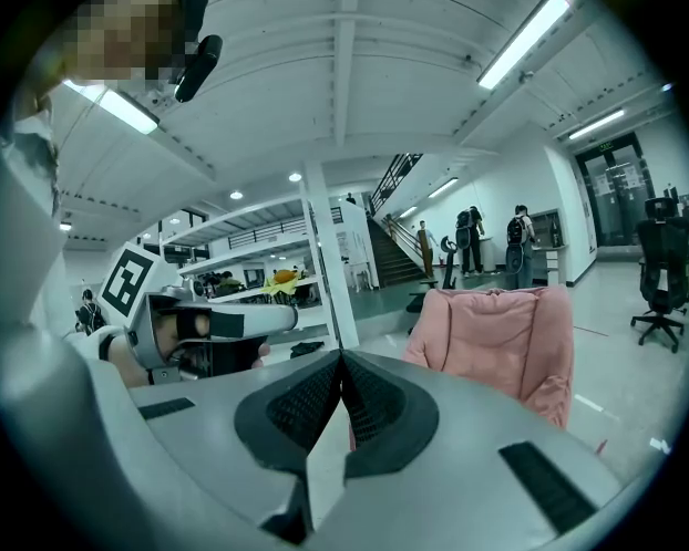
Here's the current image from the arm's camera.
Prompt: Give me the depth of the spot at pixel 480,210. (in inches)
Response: approximately 127.1 in

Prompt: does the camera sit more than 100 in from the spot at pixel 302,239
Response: nope

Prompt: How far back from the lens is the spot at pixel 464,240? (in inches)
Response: approximately 121.3 in

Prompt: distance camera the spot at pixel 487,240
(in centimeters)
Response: approximately 304.7 cm

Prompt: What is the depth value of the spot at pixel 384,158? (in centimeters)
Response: approximately 347.0 cm

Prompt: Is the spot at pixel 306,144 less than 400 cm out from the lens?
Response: yep

